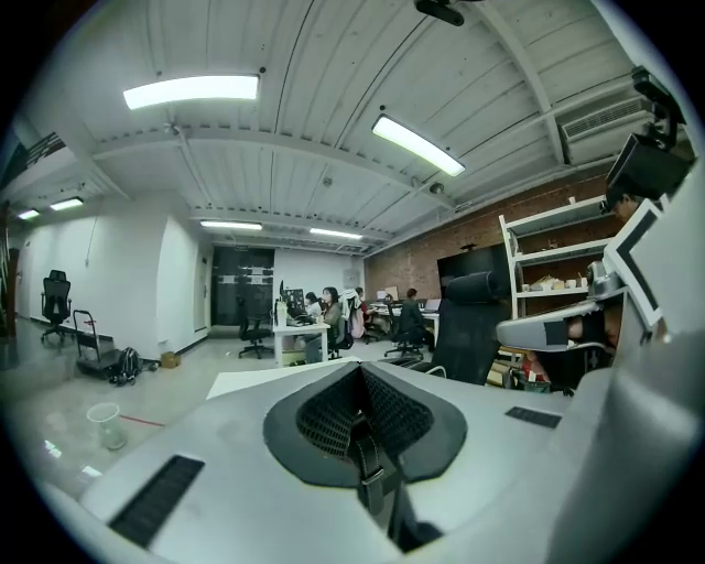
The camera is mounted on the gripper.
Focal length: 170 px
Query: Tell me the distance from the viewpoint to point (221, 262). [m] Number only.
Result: 3.665
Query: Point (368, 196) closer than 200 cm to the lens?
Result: No
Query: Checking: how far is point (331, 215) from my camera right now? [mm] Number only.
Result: 3424
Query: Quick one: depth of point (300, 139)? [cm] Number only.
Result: 150.9
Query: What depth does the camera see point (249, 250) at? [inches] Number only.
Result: 157.1
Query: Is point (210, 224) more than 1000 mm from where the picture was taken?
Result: Yes
